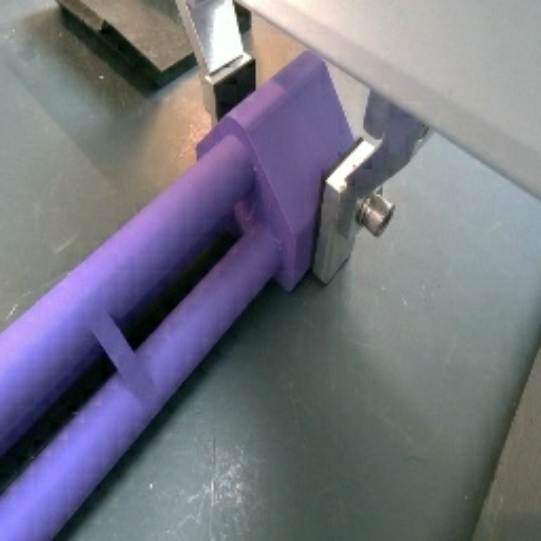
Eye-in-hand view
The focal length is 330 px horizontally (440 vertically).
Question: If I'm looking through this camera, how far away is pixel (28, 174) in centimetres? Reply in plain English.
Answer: Roughly 16.1 centimeters.

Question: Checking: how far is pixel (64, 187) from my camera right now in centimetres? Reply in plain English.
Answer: I'd estimate 15.8 centimeters.

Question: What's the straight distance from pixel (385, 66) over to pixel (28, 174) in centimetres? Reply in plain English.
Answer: About 16.9 centimeters apart.

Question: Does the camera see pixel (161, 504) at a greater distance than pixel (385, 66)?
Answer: Yep

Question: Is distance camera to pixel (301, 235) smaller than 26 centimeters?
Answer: Yep

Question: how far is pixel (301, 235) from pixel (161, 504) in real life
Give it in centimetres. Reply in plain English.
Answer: About 7.8 centimeters apart.

